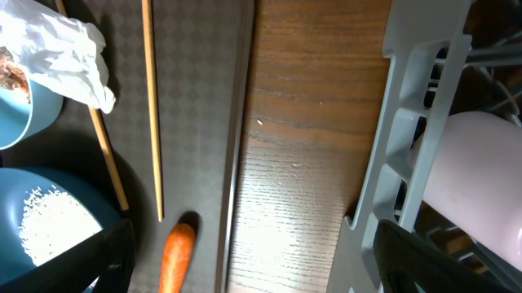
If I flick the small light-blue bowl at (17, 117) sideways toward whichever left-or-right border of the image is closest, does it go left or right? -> left
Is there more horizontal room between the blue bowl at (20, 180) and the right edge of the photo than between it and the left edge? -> yes
